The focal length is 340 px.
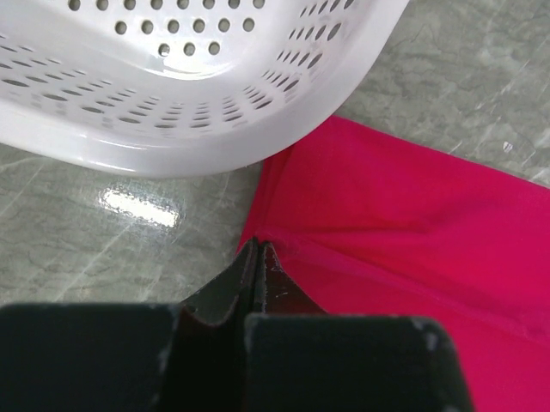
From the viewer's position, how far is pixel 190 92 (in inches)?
6.40

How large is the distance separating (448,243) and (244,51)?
0.175 metres

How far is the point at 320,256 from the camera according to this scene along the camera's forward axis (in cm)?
21.3

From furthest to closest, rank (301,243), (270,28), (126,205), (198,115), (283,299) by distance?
(301,243) → (126,205) → (270,28) → (198,115) → (283,299)

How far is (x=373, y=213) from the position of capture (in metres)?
0.212

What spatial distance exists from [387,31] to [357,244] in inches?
5.51

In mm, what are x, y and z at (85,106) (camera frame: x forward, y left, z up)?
(110, 62, 34)

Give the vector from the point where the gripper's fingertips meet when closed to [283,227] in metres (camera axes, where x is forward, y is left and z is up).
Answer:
(0.056, -0.012, 0.006)

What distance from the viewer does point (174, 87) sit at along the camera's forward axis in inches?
6.40

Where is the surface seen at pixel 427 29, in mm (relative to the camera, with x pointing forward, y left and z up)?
(187, -86, 100)

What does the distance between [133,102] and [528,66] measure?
0.740 ft

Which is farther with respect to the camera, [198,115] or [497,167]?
[497,167]

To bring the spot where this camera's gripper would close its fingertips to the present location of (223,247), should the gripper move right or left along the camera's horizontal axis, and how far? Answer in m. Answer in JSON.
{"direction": "left", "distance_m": 0.025}

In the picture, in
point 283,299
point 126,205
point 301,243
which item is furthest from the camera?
point 301,243

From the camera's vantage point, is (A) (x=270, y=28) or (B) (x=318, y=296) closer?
(A) (x=270, y=28)

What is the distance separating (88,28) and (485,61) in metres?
0.216

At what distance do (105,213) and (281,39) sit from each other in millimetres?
131

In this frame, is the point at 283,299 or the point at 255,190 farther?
the point at 255,190

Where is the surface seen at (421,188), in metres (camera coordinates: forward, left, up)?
(0.212, -0.093, 0.013)

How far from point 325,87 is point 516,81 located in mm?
172

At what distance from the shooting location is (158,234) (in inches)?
7.63

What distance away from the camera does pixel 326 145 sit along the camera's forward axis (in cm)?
19.5

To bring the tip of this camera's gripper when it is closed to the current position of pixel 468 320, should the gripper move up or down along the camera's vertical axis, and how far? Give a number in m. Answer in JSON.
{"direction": "down", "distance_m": 0.064}

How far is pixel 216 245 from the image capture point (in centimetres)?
20.1

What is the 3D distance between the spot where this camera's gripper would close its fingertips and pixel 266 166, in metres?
0.061

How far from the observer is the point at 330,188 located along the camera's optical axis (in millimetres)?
204

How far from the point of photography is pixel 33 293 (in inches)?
7.53
